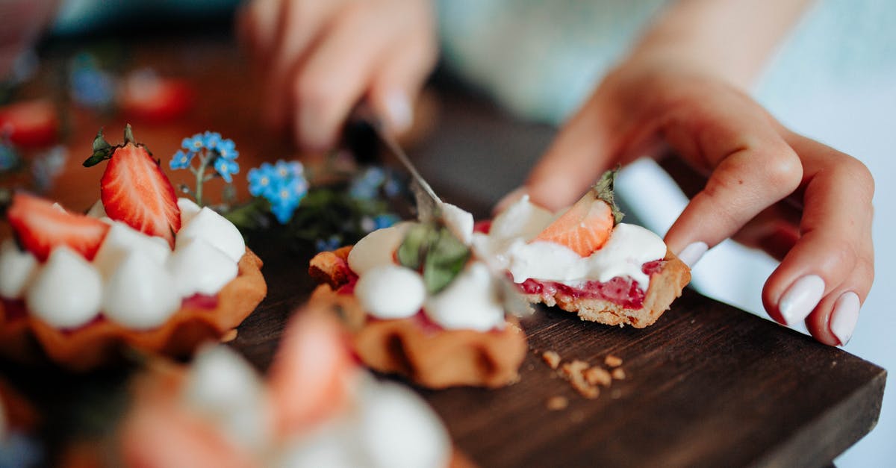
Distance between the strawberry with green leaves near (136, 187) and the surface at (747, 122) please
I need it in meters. 0.19
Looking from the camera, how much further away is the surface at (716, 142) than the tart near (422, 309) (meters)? 0.07
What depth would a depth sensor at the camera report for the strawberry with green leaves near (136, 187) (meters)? 0.27
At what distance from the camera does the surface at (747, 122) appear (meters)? 0.31
